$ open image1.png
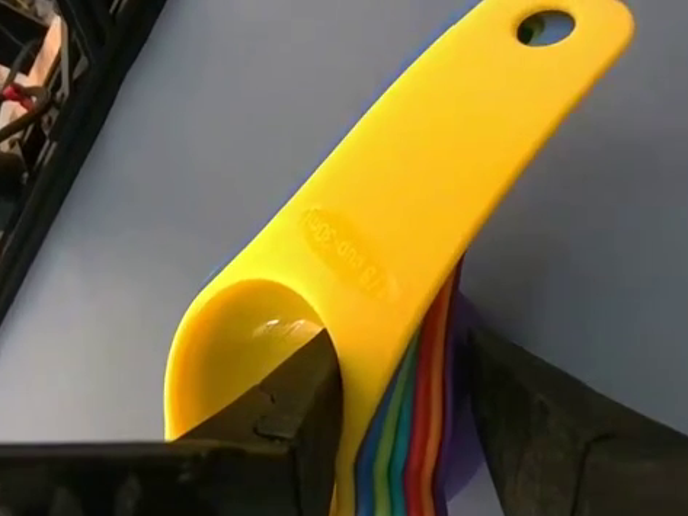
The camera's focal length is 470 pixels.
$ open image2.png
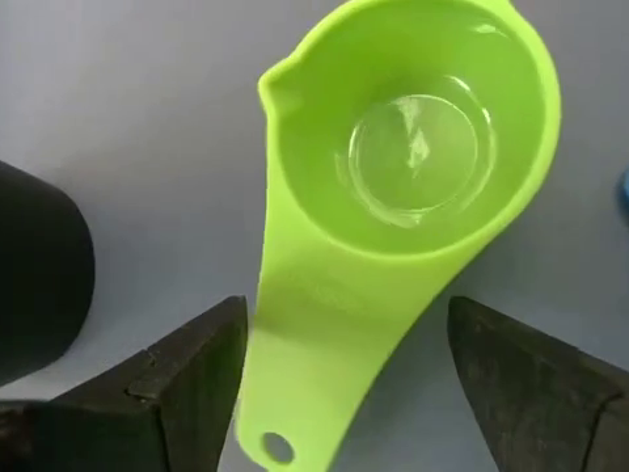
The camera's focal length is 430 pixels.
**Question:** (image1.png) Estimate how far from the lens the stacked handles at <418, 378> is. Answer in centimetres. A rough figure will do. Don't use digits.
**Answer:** Ten centimetres.

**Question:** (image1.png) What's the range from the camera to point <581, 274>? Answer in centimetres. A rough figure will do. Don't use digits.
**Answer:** Thirteen centimetres.

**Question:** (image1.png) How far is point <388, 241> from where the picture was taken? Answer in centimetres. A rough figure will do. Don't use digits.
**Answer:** Eight centimetres.

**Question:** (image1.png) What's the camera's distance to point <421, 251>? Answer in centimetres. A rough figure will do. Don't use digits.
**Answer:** Eight centimetres.

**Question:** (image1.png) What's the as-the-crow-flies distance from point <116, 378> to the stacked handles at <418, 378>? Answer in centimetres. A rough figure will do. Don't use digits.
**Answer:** Twenty-two centimetres.

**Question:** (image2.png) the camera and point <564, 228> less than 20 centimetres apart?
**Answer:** Yes.

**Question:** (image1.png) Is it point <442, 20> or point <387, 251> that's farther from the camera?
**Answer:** Point <442, 20>.

